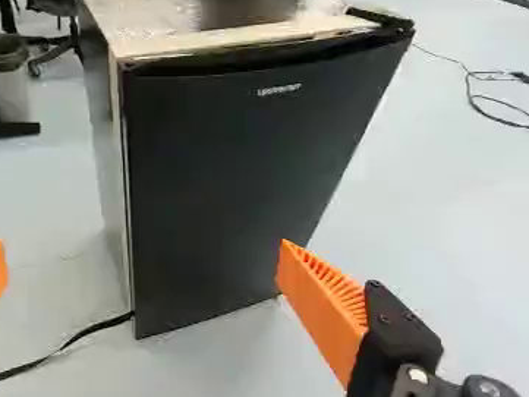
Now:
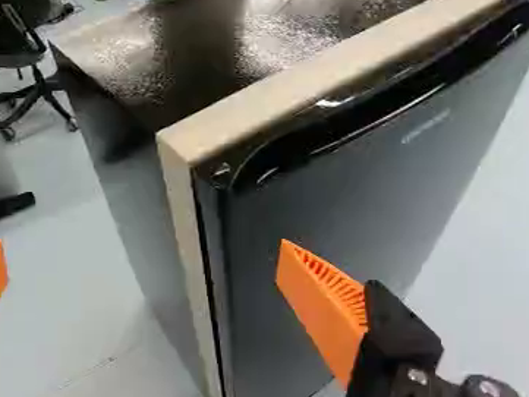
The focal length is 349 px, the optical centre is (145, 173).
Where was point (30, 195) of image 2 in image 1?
[37, 125]
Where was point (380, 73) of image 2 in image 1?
[252, 47]
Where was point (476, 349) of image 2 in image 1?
hidden
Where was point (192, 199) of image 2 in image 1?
[118, 87]
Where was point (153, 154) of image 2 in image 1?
[108, 62]
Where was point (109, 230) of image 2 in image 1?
[93, 169]
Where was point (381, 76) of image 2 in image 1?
[252, 49]
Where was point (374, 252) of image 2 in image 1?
[251, 187]
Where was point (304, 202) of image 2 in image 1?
[182, 108]
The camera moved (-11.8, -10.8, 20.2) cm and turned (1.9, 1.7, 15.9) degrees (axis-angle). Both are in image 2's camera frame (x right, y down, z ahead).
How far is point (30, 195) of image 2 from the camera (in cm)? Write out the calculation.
Same point in image 1: (37, 125)
Lens distortion: small
With the camera's turn undone = (37, 125) rotated by (-1.9, -1.7, -15.9) degrees = (18, 169)
Shift in y = 169 - 195 = -26 px
Pixels from centre = 169 - 173 = -4 px
Depth = (focal length · move down - pixels from centre · move ahead) / shift = (349 · (-10.8) - (-4) · 20.2) / (-26) = (-3769.2 - (-80.8)) / (-26) = -3688.4 / (-26) = 141.9 cm
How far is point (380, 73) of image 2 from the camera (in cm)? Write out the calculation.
Same point in image 1: (252, 47)
Lens distortion: small
With the camera's turn undone = (252, 47) rotated by (-1.9, -1.7, -15.9) degrees = (204, 38)
Shift in x = 204 - 380 = -176 px
Pixels from centre = 204 - 145 = 59 px
Depth = (focal length · move right - pixels from centre · move ahead) / shift = (349 · (-11.8) - 59 · 20.2) / (-176) = (-4118.2 - 1191.8) / (-176) = -5310 / (-176) = 30.2 cm
